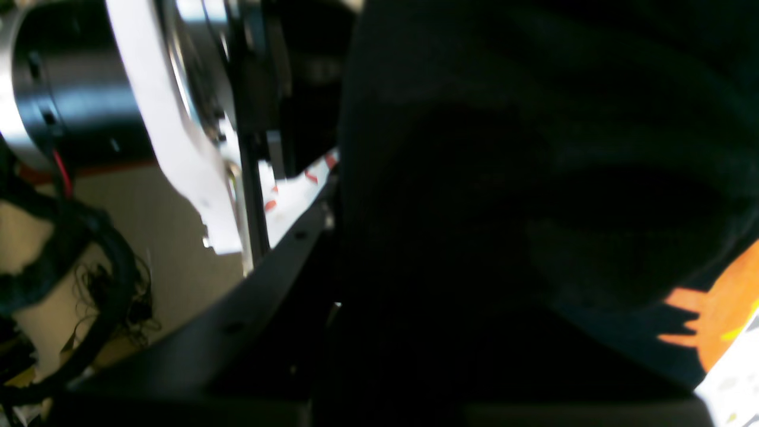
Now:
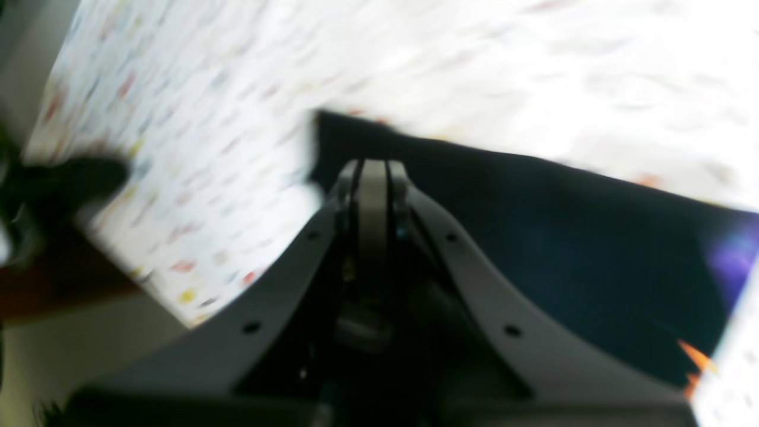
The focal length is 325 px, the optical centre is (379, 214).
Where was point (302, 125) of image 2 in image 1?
out of view
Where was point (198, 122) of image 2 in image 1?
out of view
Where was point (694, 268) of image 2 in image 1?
out of view
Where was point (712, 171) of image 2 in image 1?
out of view
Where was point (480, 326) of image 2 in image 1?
on the gripper
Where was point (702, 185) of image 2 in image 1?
out of view
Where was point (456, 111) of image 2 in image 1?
out of view
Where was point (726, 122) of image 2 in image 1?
out of view
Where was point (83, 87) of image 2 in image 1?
out of view
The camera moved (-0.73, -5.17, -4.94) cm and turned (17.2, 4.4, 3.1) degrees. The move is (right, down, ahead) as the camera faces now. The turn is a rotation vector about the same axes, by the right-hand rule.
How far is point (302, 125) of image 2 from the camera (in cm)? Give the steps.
Match in image 1: out of view, so can't triangulate
Depth by eye: about 25.0 cm
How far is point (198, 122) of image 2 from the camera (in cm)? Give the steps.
Match in image 1: out of view, so can't triangulate
Depth by eye: about 28.3 cm
